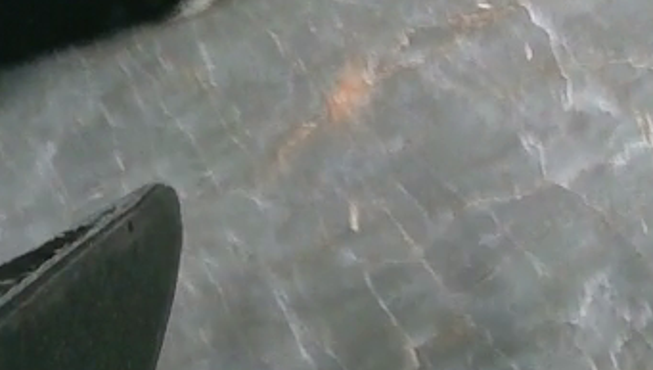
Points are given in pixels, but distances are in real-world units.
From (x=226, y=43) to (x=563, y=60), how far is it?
0.097 metres

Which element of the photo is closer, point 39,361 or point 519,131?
point 39,361

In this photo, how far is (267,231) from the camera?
21.4 centimetres

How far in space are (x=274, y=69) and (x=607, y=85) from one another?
0.095m

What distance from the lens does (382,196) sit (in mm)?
216

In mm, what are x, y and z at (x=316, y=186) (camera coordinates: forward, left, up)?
(219, 2, 0)

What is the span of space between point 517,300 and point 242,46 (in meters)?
0.106

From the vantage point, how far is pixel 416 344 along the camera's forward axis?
0.198 metres

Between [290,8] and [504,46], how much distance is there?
6.5 cm

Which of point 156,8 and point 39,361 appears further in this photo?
point 156,8

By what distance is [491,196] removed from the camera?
21.4cm

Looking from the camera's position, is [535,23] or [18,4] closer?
[18,4]

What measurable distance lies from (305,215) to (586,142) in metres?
0.078

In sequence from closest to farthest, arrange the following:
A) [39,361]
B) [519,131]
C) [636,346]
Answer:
[39,361] → [636,346] → [519,131]

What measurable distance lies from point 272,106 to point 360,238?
0.047 m

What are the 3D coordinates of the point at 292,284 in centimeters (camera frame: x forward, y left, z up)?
(20.7, 0.8, -2.4)

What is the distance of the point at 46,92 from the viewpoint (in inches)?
9.36

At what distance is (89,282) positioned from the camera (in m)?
0.115

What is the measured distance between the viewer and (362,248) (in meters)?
0.210

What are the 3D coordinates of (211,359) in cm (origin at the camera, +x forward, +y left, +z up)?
(20.1, 2.6, -4.0)

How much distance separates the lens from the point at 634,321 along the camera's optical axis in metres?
0.195

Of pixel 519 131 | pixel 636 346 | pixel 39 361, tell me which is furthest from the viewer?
pixel 519 131

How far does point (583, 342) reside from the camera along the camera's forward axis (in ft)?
0.638
